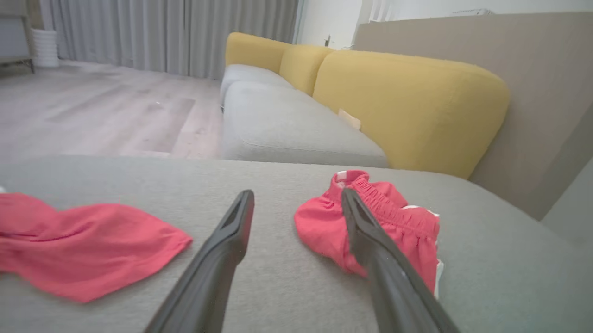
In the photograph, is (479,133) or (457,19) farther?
(457,19)

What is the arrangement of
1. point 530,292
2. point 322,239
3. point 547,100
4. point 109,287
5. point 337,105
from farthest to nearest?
1. point 337,105
2. point 547,100
3. point 530,292
4. point 322,239
5. point 109,287

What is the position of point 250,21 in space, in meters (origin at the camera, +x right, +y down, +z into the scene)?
(-0.657, -2.233, 3.211)

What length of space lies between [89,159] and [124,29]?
3.699 metres

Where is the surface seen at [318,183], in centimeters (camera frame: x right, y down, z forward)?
(3.9, 1.4, 41.2)

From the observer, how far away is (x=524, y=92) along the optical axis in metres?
0.715

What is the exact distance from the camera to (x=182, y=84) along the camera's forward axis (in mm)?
2701

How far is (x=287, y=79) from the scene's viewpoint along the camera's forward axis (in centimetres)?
225.8

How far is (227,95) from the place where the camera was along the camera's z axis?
131.9 cm

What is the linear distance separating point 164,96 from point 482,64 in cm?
237.2

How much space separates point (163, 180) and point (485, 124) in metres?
0.936

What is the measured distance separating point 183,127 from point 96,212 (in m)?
1.499

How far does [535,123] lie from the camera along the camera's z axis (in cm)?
68.5

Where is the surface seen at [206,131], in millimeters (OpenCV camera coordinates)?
(-629, -316, 1575)

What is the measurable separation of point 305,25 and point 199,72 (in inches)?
66.35

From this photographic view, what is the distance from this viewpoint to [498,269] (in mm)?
308

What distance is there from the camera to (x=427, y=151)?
0.752m

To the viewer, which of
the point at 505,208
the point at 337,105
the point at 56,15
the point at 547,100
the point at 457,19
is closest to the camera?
the point at 505,208

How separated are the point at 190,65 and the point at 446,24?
3.336 meters

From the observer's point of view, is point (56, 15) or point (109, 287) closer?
point (109, 287)

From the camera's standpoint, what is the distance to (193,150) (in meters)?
1.280

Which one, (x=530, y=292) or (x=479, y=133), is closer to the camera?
(x=530, y=292)

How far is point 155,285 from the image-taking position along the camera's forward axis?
19.7 cm
